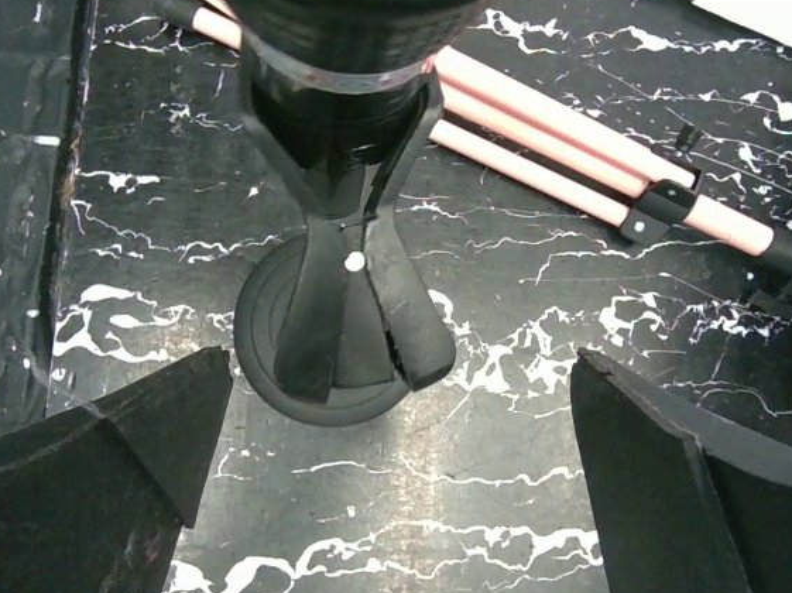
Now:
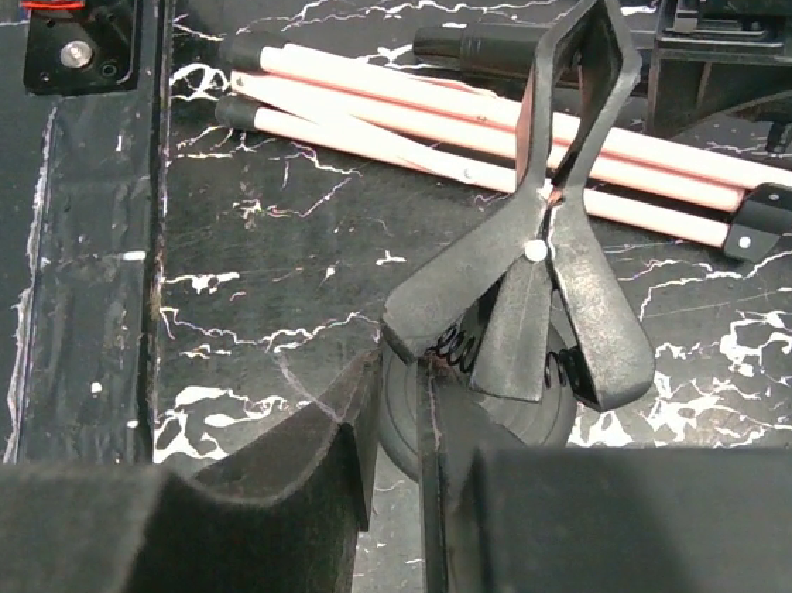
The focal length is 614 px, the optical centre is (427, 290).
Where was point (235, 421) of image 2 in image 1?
[141, 324]
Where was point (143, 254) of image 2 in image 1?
[57, 140]
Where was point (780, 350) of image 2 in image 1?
[648, 327]
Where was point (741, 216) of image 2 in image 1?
[641, 203]
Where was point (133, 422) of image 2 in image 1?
[33, 312]
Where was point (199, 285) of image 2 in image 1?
[116, 184]
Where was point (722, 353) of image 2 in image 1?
[600, 323]
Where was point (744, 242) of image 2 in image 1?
[639, 226]
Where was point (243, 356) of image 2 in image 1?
[156, 262]
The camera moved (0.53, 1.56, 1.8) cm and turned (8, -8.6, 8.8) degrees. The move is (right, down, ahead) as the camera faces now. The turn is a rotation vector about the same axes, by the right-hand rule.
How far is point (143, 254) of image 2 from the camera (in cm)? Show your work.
Same point in image 1: (57, 140)
Lens distortion: small
With the camera's turn undone = (57, 140) rotated by (-8, 8.6, -8.8) degrees = (168, 282)
Parallax in y = 282 − 254 = 28 px
Pixels from centre = 282 − 290 = -8 px
Depth = (focal length × move down − pixels from centre × move ahead) / parallax = (614 × 1.56 − (-8) × 1.8) / 28 = (957.84 − (-14.4)) / 28 = 972.24 / 28 = 34.7 cm
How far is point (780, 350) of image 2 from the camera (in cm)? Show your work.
Same point in image 1: (648, 327)
Lens distortion: small
With the camera's turn undone = (648, 327) rotated by (-8, 8.6, -8.8) degrees = (773, 375)
Parallax in y = 375 − 350 = 25 px
Pixels from centre = 375 − 290 = 85 px
Depth = (focal length × move down − pixels from centre × move ahead) / parallax = (614 × 1.56 − 85 × 1.8) / 25 = (957.84 − 153) / 25 = 804.84 / 25 = 32.2 cm
